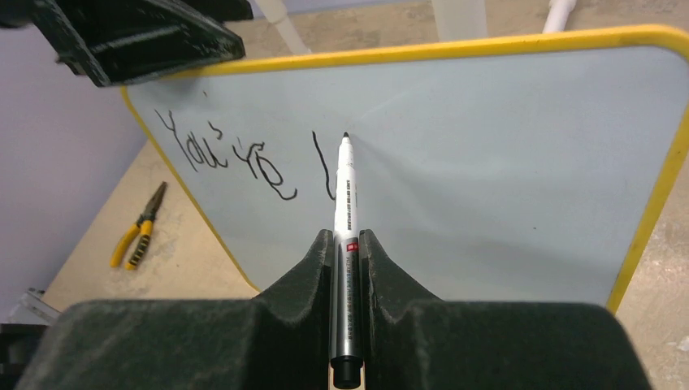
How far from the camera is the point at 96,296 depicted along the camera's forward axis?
558 millimetres

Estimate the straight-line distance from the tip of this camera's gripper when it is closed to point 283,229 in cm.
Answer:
17.0

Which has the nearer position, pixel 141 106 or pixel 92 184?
pixel 141 106

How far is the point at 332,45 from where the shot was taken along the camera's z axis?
658mm

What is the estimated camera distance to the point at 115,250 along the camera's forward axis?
56.8 cm

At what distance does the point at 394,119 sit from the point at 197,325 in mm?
168

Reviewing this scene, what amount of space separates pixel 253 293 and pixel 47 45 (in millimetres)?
552

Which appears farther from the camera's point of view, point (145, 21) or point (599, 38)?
point (145, 21)

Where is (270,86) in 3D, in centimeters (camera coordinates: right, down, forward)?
(-4.8, -6.7, 20.7)

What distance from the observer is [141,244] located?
1.836 ft

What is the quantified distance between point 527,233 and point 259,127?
0.18 metres

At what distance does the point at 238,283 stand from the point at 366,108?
36.2 cm

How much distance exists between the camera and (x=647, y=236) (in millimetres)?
171

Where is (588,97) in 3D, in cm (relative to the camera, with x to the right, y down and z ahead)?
(9.7, -4.2, 14.3)

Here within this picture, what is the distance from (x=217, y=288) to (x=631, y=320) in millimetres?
465

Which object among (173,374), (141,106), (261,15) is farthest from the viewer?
(261,15)

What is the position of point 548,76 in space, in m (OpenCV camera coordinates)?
(0.081, -0.051, 0.143)

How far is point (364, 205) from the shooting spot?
0.24 metres

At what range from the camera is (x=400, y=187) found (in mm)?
218

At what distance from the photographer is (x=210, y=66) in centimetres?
21.5

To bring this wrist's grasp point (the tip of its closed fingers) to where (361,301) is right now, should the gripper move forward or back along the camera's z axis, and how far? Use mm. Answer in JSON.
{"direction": "back", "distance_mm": 35}

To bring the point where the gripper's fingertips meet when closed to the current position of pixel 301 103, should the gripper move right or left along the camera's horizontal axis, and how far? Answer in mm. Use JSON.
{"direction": "left", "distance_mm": 27}

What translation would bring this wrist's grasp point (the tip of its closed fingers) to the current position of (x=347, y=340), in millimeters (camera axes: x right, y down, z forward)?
(1, 14, -48)

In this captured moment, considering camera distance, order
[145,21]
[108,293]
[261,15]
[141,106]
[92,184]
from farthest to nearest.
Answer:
[261,15] > [92,184] > [108,293] > [141,106] > [145,21]

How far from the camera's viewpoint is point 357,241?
5.59 inches

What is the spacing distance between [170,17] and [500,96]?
0.18 metres

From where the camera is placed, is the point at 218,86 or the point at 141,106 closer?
the point at 218,86
